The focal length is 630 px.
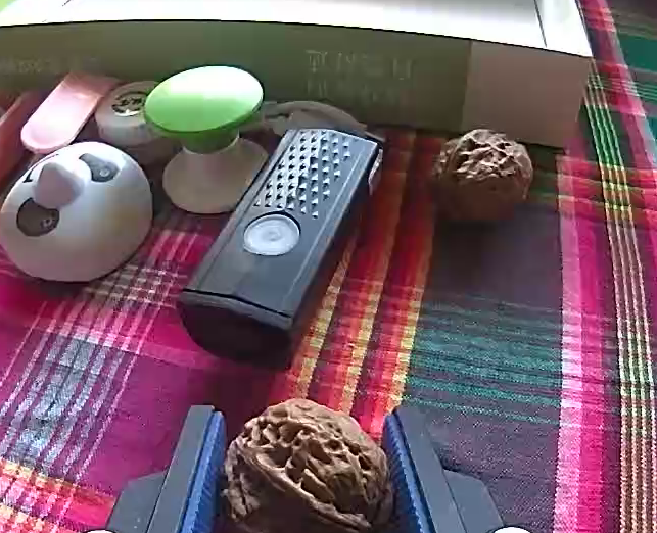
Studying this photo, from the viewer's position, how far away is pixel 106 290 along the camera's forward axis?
6.26 inches

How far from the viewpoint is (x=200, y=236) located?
0.563 ft

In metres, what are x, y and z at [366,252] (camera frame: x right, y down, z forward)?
(0.010, -0.004, 0.166)

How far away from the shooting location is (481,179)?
15.4cm

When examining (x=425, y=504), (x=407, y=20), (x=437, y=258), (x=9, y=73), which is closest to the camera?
(x=425, y=504)

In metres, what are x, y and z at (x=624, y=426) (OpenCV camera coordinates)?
(0.067, 0.036, 0.129)

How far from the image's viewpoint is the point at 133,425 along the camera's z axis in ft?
0.43

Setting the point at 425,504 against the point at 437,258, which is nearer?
the point at 425,504

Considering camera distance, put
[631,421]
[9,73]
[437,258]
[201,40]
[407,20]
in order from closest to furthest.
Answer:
[631,421], [437,258], [201,40], [9,73], [407,20]

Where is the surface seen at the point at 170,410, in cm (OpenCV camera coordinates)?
(-3.5, 3.2, 13.4)

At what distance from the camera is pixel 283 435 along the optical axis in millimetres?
104

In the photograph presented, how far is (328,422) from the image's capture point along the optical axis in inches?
4.23

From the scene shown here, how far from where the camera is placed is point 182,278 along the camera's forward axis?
0.531ft

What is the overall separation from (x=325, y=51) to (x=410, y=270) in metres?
0.07

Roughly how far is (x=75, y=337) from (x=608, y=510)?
0.13 m

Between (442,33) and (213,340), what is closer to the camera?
(213,340)

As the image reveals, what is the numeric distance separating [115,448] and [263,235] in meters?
0.06

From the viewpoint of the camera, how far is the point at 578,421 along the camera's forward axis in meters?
0.13

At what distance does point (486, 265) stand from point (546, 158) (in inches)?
2.11

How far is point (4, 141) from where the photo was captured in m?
0.18

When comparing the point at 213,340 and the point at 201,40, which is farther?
the point at 201,40

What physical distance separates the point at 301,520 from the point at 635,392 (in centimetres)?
8.7

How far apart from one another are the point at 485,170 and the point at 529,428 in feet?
0.21
